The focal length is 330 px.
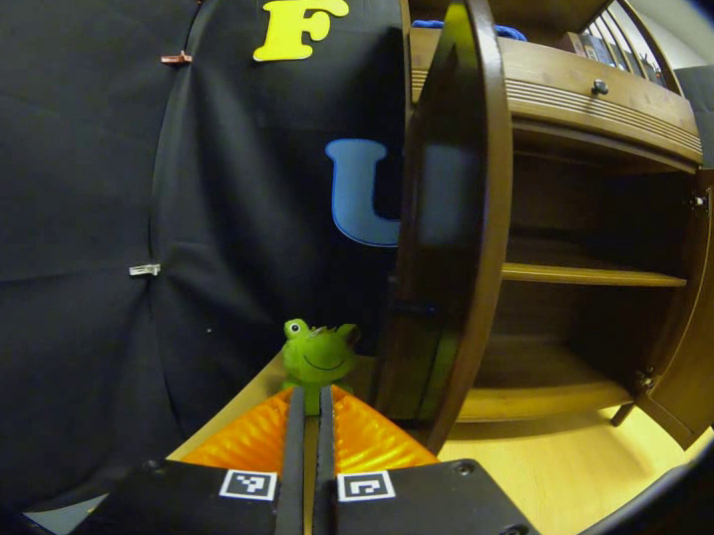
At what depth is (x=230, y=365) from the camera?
38.28 inches

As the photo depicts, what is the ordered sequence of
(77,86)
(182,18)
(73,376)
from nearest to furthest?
(77,86), (73,376), (182,18)

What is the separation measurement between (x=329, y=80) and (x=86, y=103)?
65.6 cm

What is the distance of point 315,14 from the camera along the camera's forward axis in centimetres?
69.5

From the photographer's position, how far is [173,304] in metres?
0.863

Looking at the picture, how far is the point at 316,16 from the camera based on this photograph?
0.697 metres

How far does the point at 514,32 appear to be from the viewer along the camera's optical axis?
1.106 ft

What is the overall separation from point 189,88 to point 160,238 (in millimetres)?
542

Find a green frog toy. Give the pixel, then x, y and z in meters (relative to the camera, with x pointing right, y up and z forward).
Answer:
[315, 353], at (-0.070, -0.176, 0.551)

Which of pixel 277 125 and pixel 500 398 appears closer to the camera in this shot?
pixel 500 398

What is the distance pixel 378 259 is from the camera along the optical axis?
0.881 m

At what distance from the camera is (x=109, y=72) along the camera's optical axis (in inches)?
17.68

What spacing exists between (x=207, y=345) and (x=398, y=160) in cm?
87.0

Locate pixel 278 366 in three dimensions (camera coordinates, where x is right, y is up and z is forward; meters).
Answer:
(-0.192, -0.290, 0.764)

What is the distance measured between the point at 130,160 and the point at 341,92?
0.619m

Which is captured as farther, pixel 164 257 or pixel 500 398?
pixel 164 257

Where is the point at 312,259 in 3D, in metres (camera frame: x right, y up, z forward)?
(-0.124, 0.025, 0.886)

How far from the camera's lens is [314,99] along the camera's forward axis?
2.518 feet
